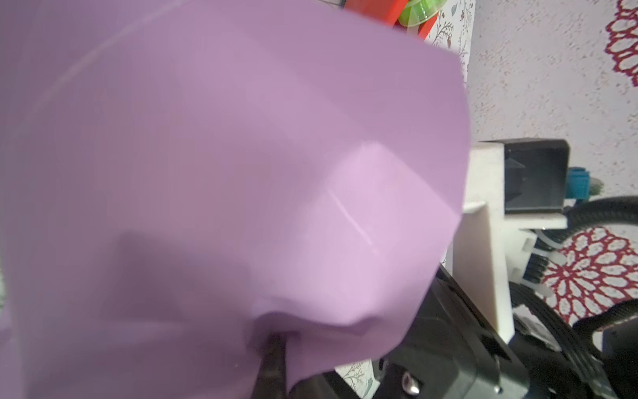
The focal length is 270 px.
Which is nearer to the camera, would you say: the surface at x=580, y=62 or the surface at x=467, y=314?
the surface at x=467, y=314
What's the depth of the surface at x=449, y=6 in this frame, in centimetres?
44.3 centimeters
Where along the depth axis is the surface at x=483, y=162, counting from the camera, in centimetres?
12.9 centimeters
